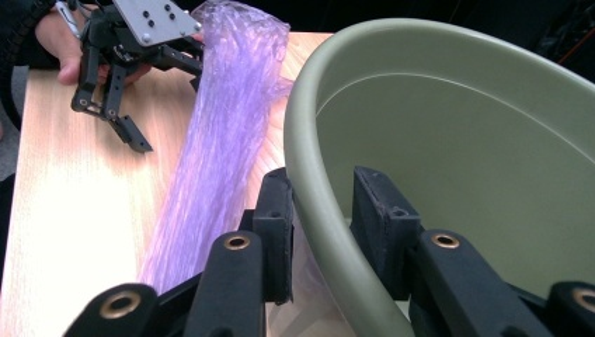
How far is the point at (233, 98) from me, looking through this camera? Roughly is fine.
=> 12 inches
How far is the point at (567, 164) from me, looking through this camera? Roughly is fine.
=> 7 inches
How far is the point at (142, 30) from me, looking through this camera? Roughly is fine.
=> 9 inches
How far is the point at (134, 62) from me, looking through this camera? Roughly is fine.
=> 11 inches
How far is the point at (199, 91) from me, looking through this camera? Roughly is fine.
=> 11 inches
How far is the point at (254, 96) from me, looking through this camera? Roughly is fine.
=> 12 inches
